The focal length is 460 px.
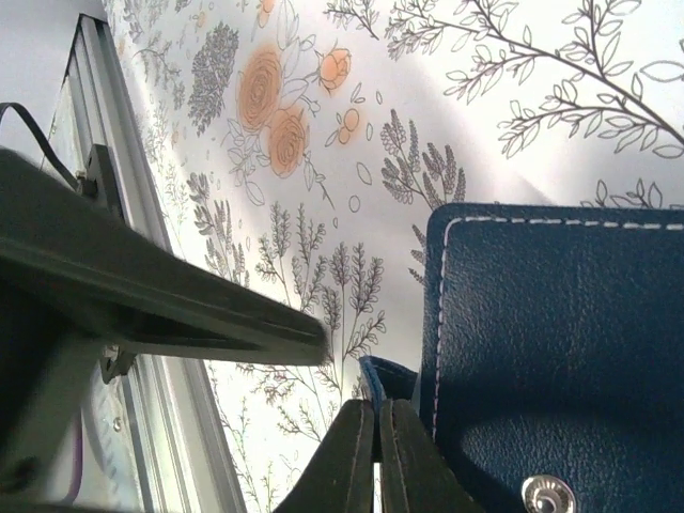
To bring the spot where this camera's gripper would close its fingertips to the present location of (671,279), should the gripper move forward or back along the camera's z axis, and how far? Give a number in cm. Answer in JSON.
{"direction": "back", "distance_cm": 2.0}

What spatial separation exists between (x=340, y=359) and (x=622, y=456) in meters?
0.103

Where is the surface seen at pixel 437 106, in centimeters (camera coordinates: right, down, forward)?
(3.0, -4.7, 14.1)

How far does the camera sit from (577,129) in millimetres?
108

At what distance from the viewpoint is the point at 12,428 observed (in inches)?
4.49

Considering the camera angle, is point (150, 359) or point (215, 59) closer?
point (215, 59)

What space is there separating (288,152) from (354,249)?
6.3 cm

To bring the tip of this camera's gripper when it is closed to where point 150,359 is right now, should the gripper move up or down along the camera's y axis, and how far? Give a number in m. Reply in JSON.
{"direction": "down", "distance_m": 0.031}

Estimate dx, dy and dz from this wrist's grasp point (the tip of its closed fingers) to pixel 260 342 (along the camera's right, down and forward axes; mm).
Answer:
(-26, -16, 7)

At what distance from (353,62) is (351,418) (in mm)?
137

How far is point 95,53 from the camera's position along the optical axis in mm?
475

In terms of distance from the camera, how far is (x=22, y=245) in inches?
3.50

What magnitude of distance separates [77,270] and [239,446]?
0.152m

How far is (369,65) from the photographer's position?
16.6 cm

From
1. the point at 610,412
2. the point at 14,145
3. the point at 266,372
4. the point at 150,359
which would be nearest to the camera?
the point at 610,412

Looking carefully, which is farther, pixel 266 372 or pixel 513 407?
pixel 266 372

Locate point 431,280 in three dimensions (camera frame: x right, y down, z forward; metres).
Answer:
(0.019, 0.005, 0.094)

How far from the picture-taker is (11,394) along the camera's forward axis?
0.377ft

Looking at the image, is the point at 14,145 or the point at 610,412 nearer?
the point at 610,412

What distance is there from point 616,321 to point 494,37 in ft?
0.291

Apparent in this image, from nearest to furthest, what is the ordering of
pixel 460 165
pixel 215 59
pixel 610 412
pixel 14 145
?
pixel 610 412 < pixel 460 165 < pixel 215 59 < pixel 14 145

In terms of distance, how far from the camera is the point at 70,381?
0.129 m

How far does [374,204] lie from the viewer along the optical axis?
0.523ft

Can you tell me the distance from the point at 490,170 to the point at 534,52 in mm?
32

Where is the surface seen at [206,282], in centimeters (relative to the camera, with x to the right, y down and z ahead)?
(-2.7, 0.5, 9.5)

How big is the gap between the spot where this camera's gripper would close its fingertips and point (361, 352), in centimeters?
6.5

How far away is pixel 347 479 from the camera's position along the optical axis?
0.062 metres
